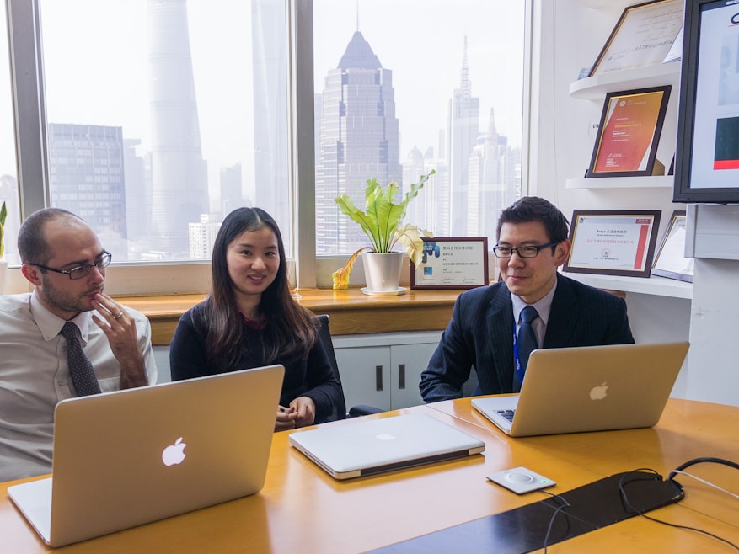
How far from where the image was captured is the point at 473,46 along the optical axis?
330cm

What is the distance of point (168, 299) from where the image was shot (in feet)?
9.08

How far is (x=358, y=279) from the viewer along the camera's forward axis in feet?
10.5

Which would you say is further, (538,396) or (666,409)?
(666,409)

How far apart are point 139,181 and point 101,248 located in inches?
42.3

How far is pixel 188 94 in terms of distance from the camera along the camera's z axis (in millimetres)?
2857

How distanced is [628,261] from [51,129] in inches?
95.4

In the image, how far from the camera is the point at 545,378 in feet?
4.71

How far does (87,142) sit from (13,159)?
29cm

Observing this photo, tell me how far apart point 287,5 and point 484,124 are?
111 cm

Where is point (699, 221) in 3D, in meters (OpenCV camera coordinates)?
(1.11, -0.19, 2.27)

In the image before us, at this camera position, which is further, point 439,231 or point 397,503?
point 439,231

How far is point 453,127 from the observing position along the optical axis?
3320 millimetres

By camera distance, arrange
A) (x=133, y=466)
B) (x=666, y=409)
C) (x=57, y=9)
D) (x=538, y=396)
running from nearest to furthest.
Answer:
(x=133, y=466) < (x=538, y=396) < (x=666, y=409) < (x=57, y=9)

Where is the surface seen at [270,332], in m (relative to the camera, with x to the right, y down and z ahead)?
(-0.31, 0.17, 2.08)

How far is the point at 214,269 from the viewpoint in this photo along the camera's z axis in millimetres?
2058

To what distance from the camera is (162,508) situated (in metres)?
1.10

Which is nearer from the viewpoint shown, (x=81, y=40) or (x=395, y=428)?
(x=395, y=428)

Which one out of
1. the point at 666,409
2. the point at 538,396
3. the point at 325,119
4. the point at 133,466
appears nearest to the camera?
the point at 133,466

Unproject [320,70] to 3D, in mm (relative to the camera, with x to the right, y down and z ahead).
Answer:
(-226, -954, 3065)

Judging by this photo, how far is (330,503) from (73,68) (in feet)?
7.35

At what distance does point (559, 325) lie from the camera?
2.08m

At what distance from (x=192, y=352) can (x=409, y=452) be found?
0.87m
